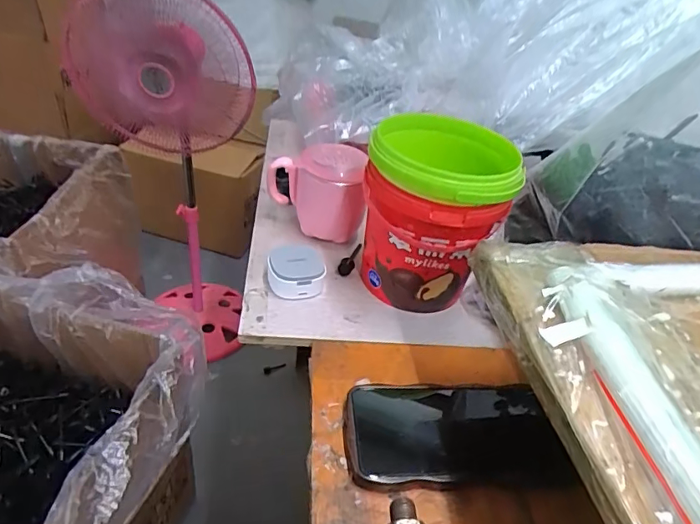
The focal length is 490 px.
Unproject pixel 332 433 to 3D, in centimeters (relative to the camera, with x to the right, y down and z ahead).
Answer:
(-1.2, 12.5, 35.7)

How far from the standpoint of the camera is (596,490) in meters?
0.211

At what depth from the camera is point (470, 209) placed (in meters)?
0.397

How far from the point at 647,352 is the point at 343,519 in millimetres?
205

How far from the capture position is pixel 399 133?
46.3 cm

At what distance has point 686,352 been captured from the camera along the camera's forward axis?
0.874 feet

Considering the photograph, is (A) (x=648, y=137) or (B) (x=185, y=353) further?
(B) (x=185, y=353)

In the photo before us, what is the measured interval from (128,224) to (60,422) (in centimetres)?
62.2

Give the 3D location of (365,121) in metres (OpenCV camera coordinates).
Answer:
(0.018, -0.162, 0.565)

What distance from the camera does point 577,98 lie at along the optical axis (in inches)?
19.96

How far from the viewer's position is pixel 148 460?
0.642 m

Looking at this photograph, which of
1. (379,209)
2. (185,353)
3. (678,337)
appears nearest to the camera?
(678,337)

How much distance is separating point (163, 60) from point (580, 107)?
0.724 metres

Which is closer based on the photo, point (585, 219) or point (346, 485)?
point (346, 485)

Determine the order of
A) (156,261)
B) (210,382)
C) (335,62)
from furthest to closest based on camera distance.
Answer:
(156,261), (210,382), (335,62)

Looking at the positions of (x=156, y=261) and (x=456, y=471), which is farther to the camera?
(x=156, y=261)

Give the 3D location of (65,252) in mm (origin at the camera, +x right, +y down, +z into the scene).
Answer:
(-583, -20, 1005)

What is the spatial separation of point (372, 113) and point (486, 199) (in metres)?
0.246

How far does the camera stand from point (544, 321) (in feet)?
0.908

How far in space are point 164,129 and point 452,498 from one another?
0.899 meters

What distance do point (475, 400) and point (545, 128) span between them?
0.297 m

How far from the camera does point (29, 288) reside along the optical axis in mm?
756

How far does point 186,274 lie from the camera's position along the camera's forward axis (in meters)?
1.614
